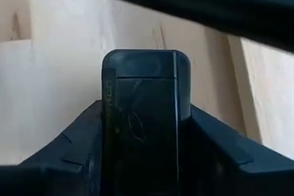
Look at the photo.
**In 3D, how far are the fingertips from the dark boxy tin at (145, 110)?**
25 millimeters

